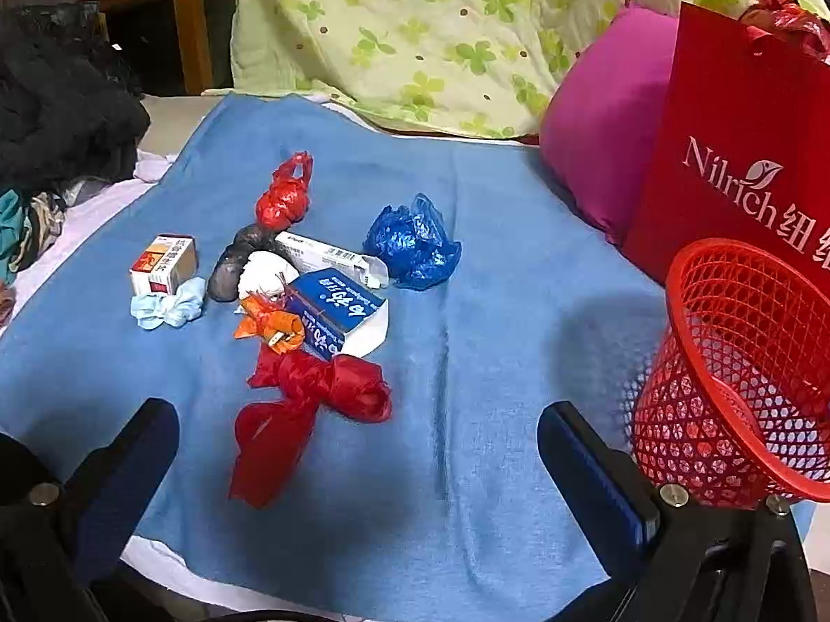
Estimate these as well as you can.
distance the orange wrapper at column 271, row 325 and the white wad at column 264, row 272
6.7 centimetres
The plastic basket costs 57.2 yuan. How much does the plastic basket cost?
57.2 yuan
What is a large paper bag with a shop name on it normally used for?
Carrying shopping
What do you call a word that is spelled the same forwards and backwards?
A palindrome
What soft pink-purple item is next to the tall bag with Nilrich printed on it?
Pillow
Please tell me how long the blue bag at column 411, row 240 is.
9.9 centimetres
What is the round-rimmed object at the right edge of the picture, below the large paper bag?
It is a red plastic basket with holes in its sides.
